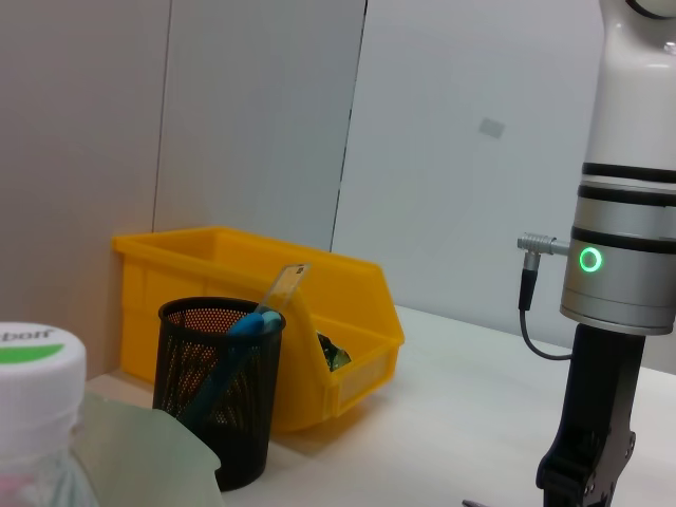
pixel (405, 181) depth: 90.4 centimetres
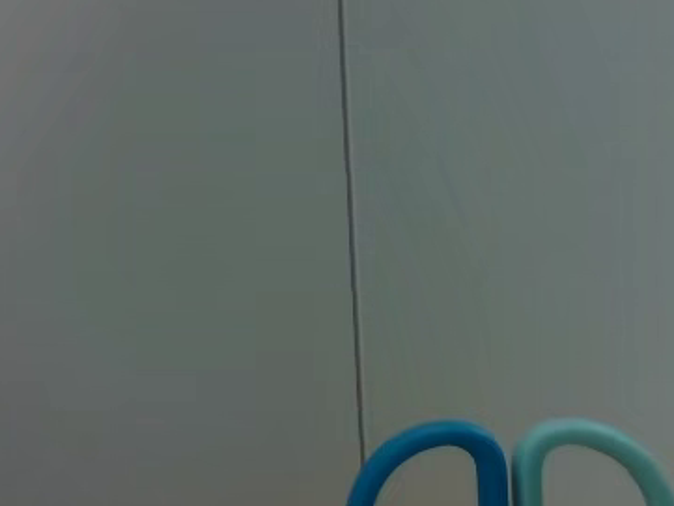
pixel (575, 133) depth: 63.1 centimetres
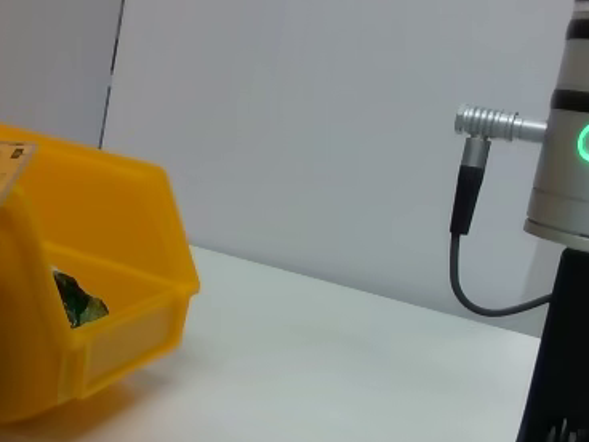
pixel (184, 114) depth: 89.0 centimetres
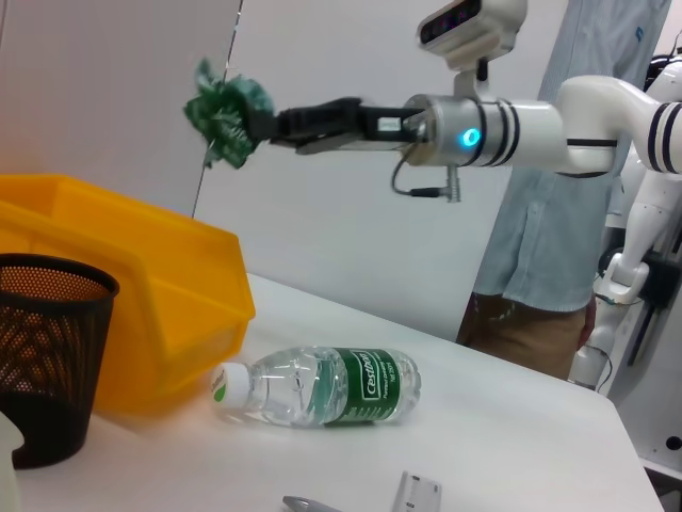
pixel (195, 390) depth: 53.0 centimetres
